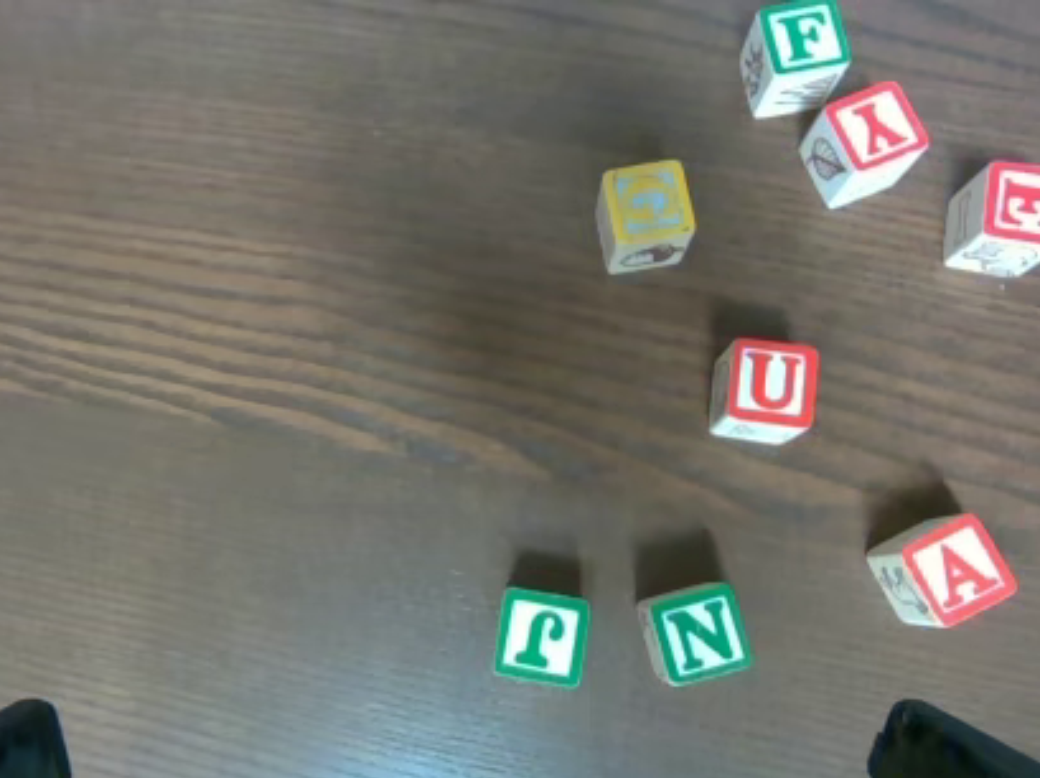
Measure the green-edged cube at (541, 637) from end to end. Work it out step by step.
Actual size ≈ 3.1 cm
Opposite edges: (498, 630), (586, 645)
Size in pixels = √((586 - 498)² + (645 - 630)²) = 89 px
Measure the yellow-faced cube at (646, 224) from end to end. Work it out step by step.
Actual size ≈ 3.8 cm
Opposite edges: (637, 165), (653, 265)
Size in pixels = √((653 - 637)² + (265 - 165)²) = 101 px
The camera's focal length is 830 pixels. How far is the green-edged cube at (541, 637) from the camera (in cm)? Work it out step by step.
Depth = focal length × actual size / size in pixels = 830 × 3.1 / 89 = 28.9 cm
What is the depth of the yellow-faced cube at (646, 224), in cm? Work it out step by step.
Depth = focal length × actual size / size in pixels = 830 × 3.8 / 101 = 31.2 cm
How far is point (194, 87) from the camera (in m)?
0.36
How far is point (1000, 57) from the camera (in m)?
0.34
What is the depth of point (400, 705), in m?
0.32
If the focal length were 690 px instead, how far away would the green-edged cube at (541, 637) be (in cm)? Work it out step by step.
Depth = focal length × actual size / size in pixels = 690 × 3.1 / 89 = 24.0 cm
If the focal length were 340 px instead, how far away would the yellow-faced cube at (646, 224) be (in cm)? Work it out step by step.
Depth = focal length × actual size / size in pixels = 340 × 3.8 / 101 = 12.8 cm
